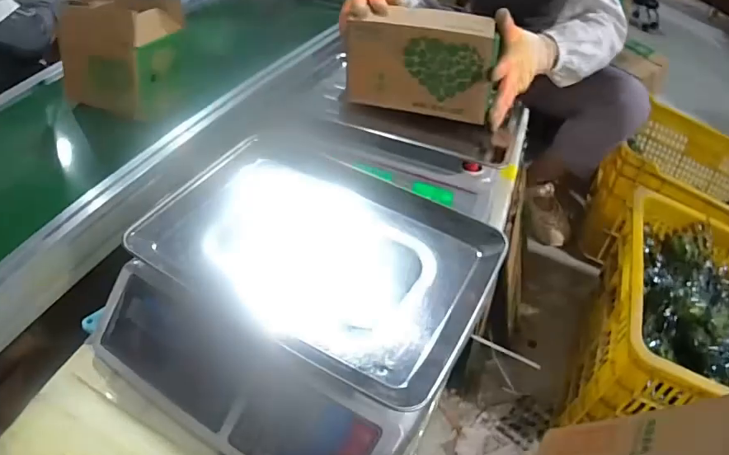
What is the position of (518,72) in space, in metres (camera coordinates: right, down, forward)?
(0.222, -0.213, 0.668)

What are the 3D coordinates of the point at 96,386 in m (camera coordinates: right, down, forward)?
(-0.272, 0.169, 0.454)

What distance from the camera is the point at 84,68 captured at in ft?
2.364

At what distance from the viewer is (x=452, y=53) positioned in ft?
2.053

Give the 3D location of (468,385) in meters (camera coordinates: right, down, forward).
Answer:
(0.197, 0.284, 0.882)

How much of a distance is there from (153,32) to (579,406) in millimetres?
914

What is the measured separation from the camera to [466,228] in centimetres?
53.3

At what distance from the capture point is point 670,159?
1288 millimetres

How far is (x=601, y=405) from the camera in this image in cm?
69.3

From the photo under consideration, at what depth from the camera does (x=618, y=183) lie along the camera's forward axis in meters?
1.008

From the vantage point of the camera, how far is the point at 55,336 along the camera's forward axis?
33.00 inches

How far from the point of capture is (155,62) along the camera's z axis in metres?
0.732

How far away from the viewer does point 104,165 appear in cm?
81.8
